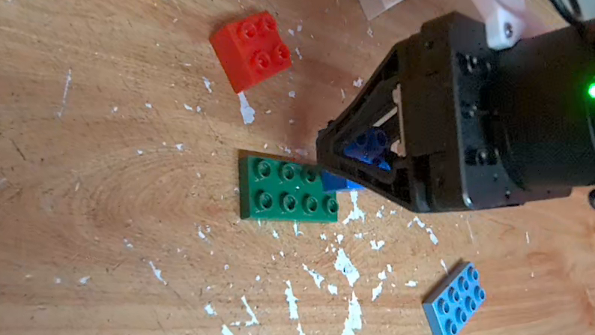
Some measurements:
Input: Tell me which of the blue brick located at <457, 297> and the green lego plate sits nearer to the lens.
Output: the green lego plate
Input: Is the green lego plate's width under 10 millimeters? Reply YES or NO.
Output: NO
